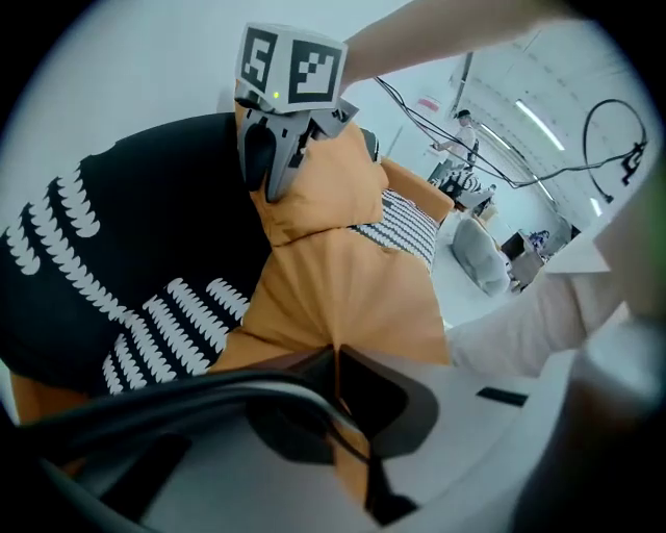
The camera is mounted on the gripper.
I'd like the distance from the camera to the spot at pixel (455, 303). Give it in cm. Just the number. 123.1
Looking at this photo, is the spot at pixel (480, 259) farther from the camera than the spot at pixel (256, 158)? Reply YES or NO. YES
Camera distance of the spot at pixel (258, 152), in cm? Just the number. 17.4
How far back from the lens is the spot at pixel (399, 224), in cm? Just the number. 65.3
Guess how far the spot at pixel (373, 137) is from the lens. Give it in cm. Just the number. 72.2
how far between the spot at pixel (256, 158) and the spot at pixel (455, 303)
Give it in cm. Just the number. 168.4
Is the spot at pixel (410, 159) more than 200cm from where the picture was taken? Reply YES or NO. NO
